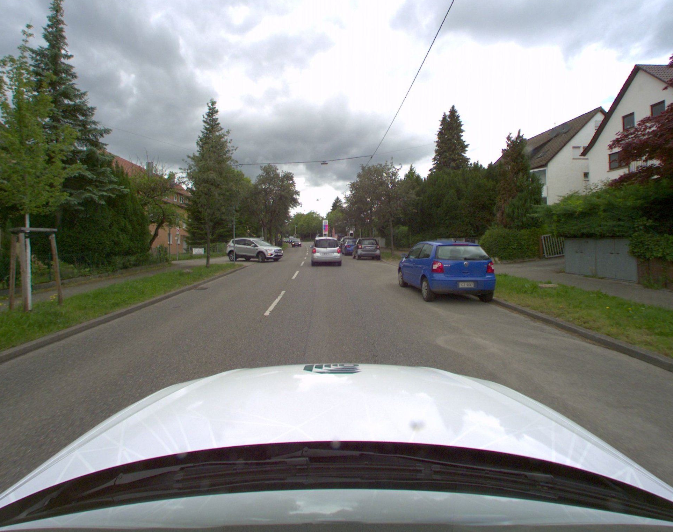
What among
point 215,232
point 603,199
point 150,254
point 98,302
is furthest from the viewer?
point 215,232

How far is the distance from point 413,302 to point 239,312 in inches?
155

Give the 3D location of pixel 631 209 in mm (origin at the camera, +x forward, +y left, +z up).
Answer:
(9459, -8079, 1566)

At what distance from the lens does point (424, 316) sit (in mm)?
6592

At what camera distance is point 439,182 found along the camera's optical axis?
24038 mm

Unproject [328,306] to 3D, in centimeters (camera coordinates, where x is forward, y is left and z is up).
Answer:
(745, 19, -85)

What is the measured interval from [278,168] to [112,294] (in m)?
33.4

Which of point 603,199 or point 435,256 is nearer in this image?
point 435,256

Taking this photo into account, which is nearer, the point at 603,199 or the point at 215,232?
the point at 603,199

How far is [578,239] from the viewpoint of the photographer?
11.5 m

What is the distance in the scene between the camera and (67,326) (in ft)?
20.0

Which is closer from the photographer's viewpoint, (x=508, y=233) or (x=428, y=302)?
(x=428, y=302)

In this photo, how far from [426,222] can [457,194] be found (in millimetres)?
3863

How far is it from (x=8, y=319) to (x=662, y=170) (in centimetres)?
1397

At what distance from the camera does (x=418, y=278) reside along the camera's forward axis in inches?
353

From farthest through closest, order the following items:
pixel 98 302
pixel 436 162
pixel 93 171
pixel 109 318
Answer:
1. pixel 436 162
2. pixel 93 171
3. pixel 98 302
4. pixel 109 318

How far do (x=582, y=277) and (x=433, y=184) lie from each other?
52.0 feet

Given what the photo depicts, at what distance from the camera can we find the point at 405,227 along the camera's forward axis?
108 ft

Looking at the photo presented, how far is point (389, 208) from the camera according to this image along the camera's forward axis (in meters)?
23.3

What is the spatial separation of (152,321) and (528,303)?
7762mm

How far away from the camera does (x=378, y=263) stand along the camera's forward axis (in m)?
19.9

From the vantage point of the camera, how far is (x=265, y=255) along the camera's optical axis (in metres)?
23.3

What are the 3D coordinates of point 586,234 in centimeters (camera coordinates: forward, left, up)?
(1110, -802, 103)
